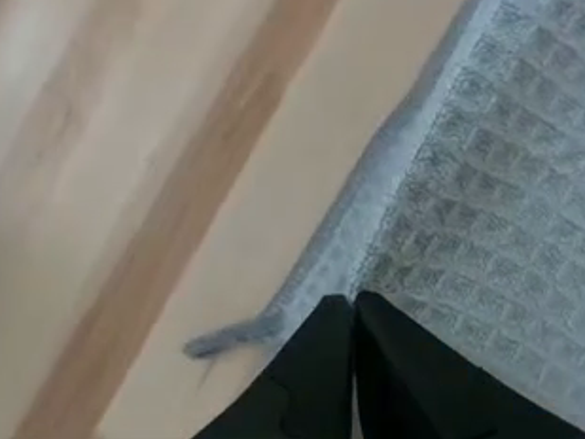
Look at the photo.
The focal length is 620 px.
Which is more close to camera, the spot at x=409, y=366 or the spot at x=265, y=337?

Pretty sure it's the spot at x=409, y=366.

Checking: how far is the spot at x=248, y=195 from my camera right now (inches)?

I'd say 8.7in.

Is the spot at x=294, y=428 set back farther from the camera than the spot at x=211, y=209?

no

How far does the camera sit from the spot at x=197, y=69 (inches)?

Approximately 9.7in.

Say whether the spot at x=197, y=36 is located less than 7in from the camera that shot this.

no

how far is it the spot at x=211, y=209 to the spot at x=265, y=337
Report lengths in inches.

Roughly 2.1in.

